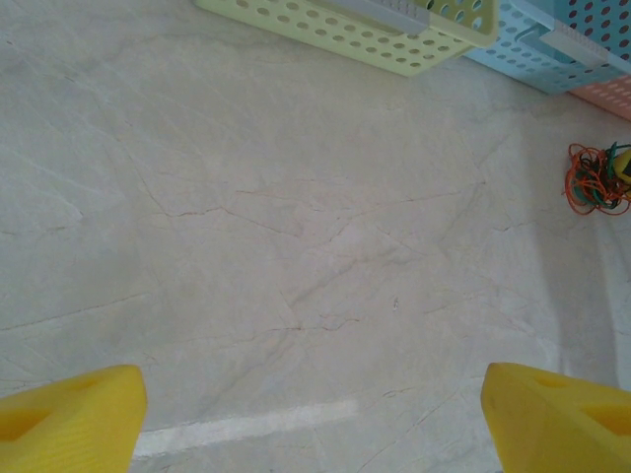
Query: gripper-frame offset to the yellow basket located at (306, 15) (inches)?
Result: 0.1 inches to the left, 3.7 inches up and 8.9 inches forward, gripper frame.
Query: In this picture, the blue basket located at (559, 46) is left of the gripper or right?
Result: It's right for the blue basket located at (559, 46).
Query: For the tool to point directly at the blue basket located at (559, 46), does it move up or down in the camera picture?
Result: Up, as the camera sees it.
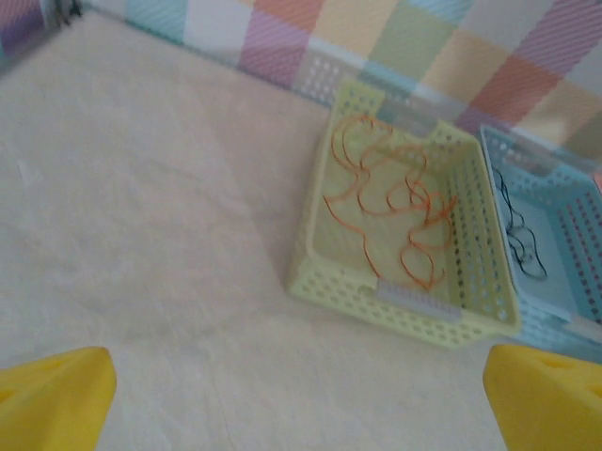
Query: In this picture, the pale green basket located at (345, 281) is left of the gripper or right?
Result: It's right for the pale green basket located at (345, 281).
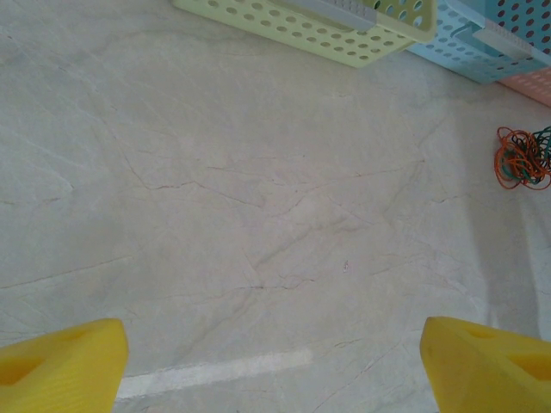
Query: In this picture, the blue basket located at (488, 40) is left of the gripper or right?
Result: It's right for the blue basket located at (488, 40).
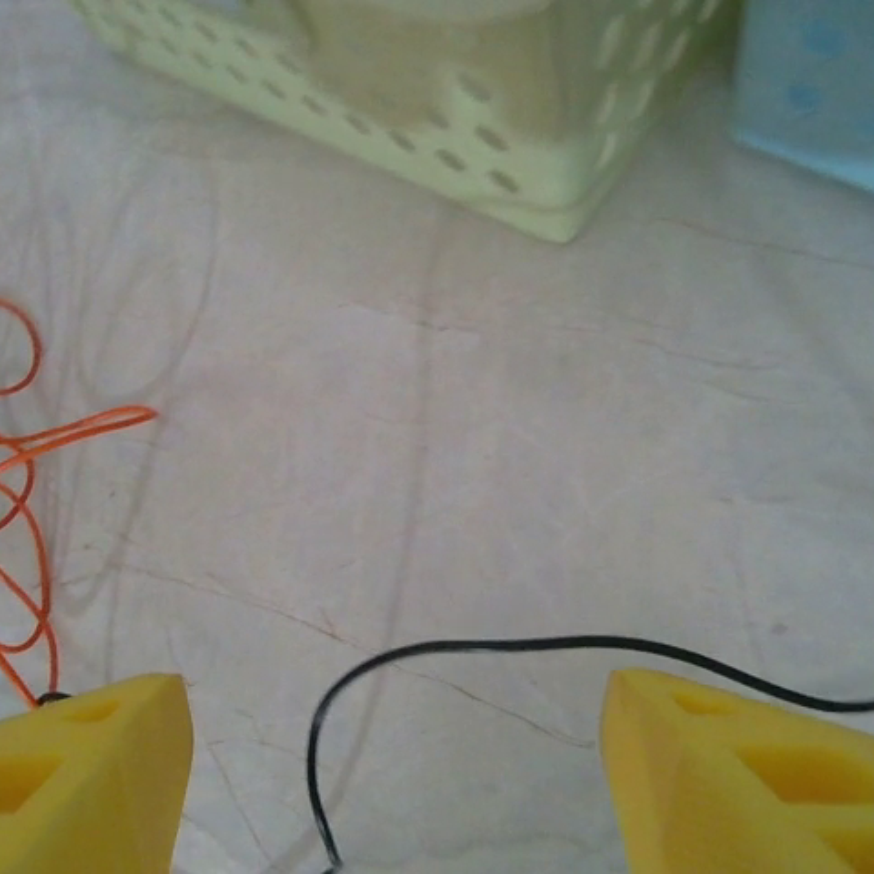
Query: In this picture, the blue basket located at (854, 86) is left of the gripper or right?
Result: It's right for the blue basket located at (854, 86).
